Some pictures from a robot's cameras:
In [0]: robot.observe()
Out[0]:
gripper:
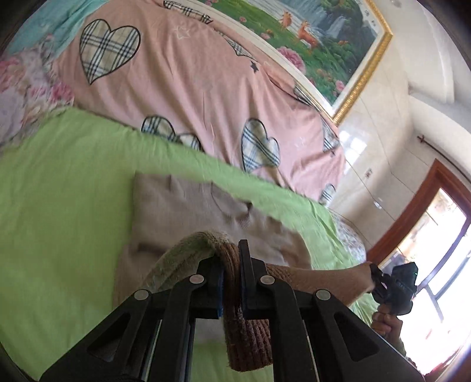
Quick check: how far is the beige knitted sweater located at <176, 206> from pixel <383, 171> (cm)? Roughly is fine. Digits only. 198
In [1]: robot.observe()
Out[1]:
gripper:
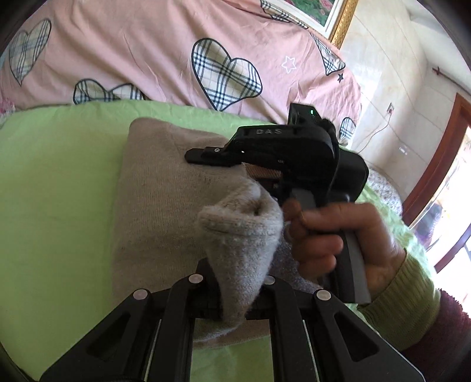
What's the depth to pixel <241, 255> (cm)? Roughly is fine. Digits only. 7
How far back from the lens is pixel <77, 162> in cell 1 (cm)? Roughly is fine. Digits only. 20
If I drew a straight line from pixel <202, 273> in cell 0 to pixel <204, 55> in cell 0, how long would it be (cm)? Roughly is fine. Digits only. 52
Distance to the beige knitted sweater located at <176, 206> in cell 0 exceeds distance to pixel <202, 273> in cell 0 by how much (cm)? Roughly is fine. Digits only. 27
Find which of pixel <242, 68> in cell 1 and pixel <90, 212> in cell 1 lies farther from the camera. pixel <242, 68> in cell 1
